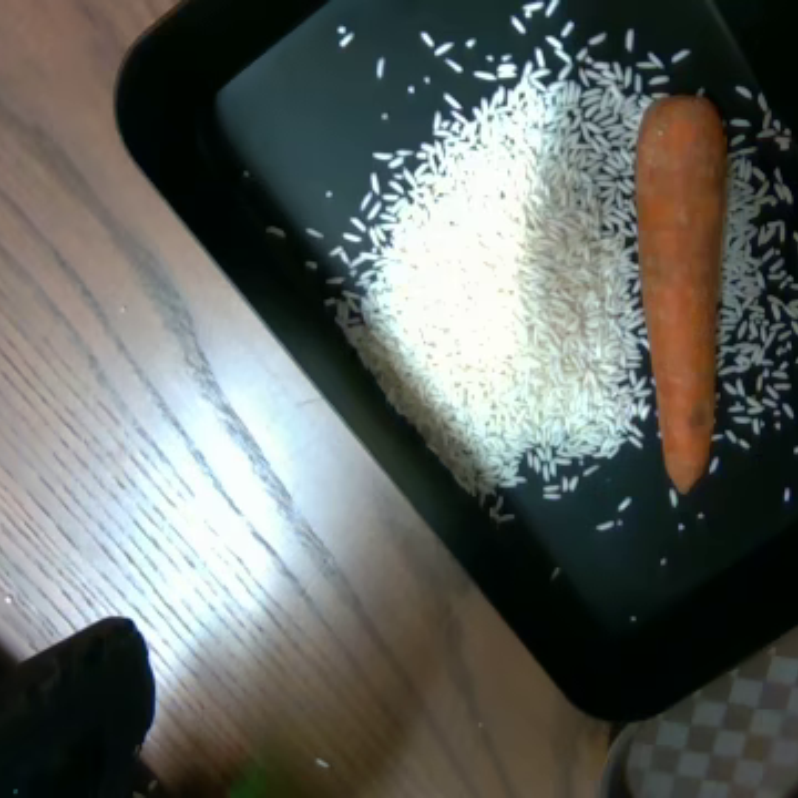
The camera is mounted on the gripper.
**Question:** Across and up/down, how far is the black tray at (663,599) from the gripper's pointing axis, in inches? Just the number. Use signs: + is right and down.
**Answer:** (3, 5)

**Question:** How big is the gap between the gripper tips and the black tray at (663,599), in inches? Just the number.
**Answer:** 8

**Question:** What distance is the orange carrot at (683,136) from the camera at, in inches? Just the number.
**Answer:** 9

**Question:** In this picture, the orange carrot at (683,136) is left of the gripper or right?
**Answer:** right

